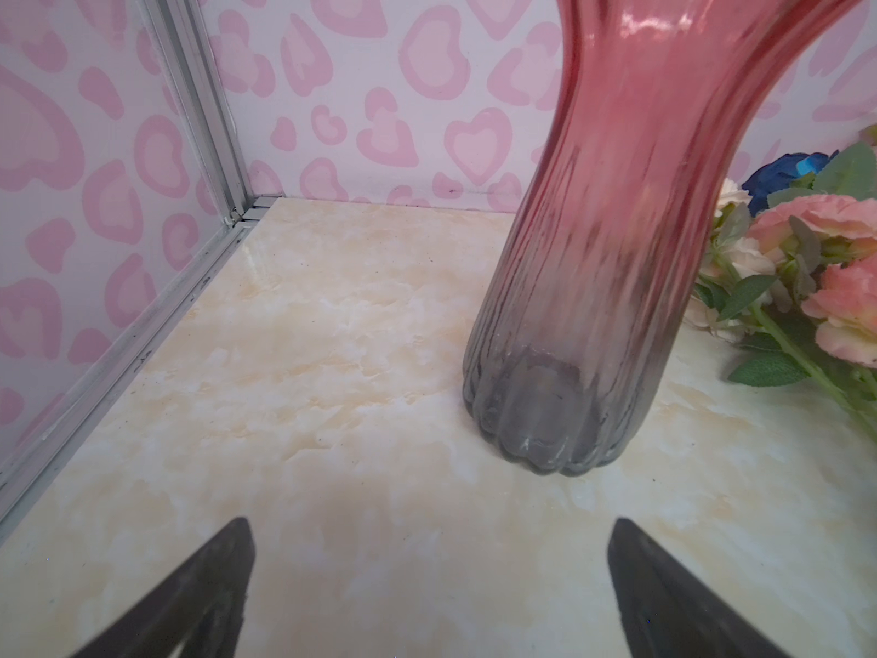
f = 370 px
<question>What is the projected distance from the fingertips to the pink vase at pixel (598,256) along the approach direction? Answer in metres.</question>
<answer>0.062</answer>
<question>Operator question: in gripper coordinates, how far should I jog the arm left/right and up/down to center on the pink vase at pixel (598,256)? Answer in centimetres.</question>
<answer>right: 6.1; up: 5.2</answer>
